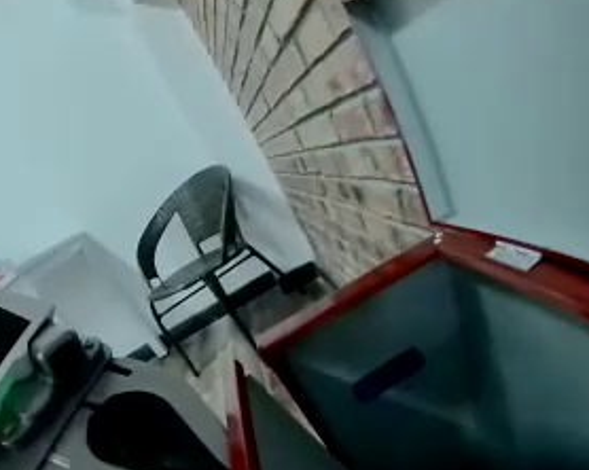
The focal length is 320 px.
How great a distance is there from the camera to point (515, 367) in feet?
0.75

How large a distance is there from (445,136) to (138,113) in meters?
1.38

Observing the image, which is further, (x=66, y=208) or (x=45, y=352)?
(x=66, y=208)

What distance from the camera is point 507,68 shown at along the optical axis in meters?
0.16

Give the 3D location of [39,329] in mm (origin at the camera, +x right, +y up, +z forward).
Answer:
(-132, -40, 133)

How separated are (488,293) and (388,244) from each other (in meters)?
0.29

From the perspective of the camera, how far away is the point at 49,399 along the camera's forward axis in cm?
12.0

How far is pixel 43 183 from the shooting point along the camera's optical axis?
1.31m

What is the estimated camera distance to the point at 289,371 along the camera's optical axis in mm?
241

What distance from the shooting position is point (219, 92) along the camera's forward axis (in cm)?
129.6

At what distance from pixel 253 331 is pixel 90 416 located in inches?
50.30

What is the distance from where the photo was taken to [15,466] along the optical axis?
0.09 meters

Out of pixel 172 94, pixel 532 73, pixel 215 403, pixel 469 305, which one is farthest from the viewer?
pixel 172 94

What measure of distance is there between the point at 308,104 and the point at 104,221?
1.22m

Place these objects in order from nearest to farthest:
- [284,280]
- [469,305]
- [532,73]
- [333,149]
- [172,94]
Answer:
[532,73] → [469,305] → [333,149] → [172,94] → [284,280]

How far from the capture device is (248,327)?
4.637 feet

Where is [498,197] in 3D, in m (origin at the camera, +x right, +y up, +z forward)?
(0.133, 0.030, 0.196)

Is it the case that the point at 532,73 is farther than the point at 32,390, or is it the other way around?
the point at 532,73

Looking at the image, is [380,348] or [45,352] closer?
[45,352]

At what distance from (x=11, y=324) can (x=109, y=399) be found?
0.221ft

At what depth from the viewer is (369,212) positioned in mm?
547

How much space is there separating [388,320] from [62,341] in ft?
0.80

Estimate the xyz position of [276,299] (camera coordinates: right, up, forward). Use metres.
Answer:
(-0.089, -0.311, 1.540)
